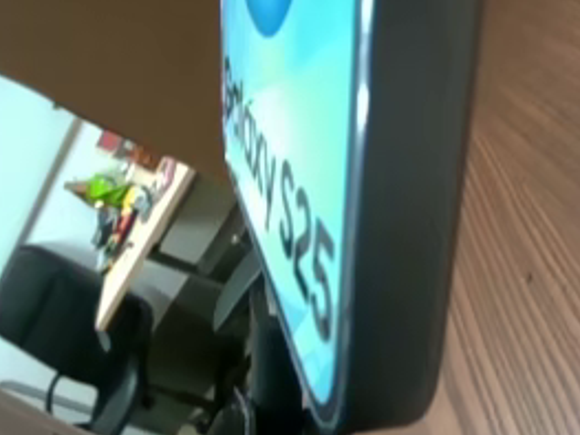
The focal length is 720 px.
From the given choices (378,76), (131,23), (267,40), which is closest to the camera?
(378,76)

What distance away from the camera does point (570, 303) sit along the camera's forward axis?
0.400m

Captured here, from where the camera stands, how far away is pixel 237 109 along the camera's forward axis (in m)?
0.088

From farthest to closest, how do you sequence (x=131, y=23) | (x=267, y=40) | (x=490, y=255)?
(x=131, y=23)
(x=490, y=255)
(x=267, y=40)

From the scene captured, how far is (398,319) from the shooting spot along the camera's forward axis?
0.044 metres

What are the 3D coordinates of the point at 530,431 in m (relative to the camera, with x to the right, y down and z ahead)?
(0.129, 0.114, 0.391)

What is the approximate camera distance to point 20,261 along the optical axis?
264.6cm

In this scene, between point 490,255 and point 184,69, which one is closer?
point 490,255

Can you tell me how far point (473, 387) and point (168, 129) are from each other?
51.0cm

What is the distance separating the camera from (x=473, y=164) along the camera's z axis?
0.538m

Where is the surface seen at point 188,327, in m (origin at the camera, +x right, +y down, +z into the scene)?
(-0.372, 0.400, 2.635)

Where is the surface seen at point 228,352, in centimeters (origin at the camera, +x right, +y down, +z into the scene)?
(-23.3, 50.0, 270.7)

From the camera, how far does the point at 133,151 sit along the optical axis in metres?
2.258

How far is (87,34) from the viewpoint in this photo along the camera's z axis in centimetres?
75.9

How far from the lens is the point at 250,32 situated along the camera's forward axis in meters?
0.074

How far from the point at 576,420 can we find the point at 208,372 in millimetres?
2417

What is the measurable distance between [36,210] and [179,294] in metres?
0.637

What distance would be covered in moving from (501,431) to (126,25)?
1.843ft

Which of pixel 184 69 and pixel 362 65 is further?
pixel 184 69

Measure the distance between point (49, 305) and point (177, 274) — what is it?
482 mm

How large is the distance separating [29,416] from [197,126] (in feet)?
1.631

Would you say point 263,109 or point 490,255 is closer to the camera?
point 263,109

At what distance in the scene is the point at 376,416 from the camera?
4.8cm
